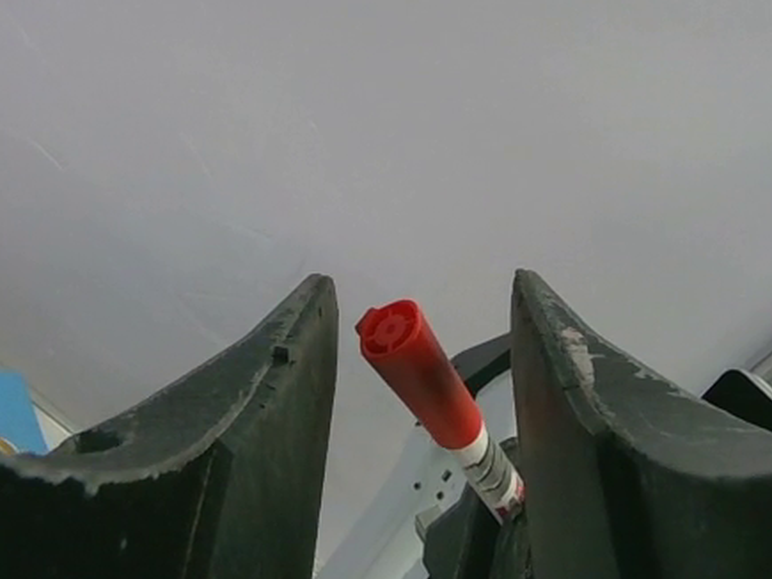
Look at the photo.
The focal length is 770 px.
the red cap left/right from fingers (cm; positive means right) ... -0.3
